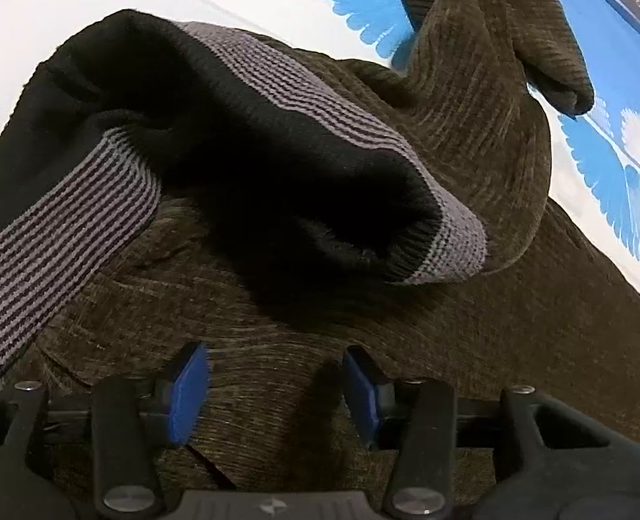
| depth of the spot at x=613, y=124 | 0.516 meters. |
| the spot at x=144, y=239 to the spot at x=101, y=408 straight line | 0.083 meters. |
| estimated depth of the spot at x=82, y=143 | 0.143 meters. |
| measured distance the spot at x=623, y=201 to the spot at x=342, y=315 | 0.417 meters. |
| the spot at x=623, y=201-the spot at x=342, y=315 closer to camera | The spot at x=342, y=315. |
| closer to viewer the spot at x=101, y=408 vs the spot at x=144, y=239 | The spot at x=101, y=408. |
| point-to-point distance the spot at x=613, y=124–the spot at x=588, y=174 | 0.166 meters. |
